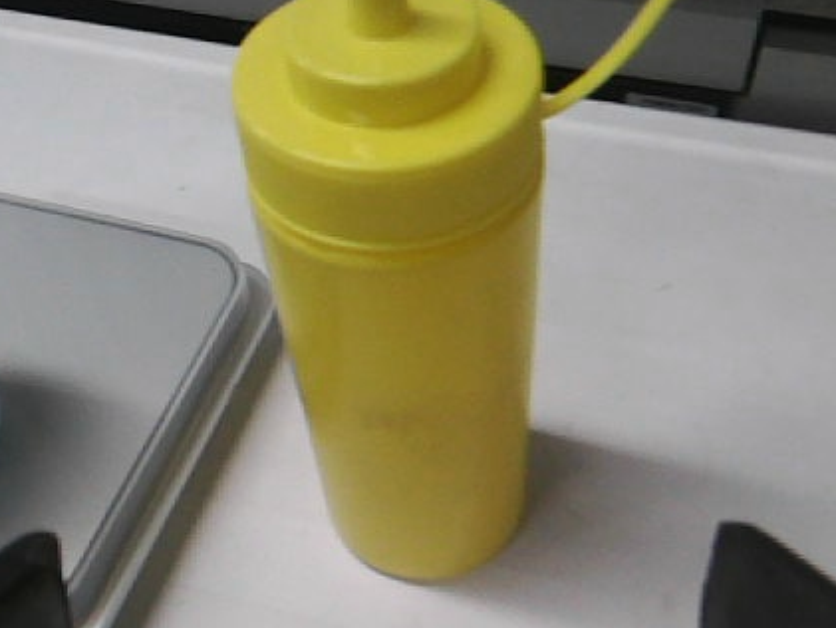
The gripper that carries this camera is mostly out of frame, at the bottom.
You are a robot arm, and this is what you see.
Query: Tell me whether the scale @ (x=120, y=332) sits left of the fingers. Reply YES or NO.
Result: YES
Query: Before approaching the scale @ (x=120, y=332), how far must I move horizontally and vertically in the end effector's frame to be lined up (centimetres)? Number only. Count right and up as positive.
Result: -9.0, -4.0
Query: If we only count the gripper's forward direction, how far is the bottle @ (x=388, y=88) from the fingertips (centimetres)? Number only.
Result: 7.4
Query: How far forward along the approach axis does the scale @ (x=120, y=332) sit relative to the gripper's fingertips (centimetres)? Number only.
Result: 19.8
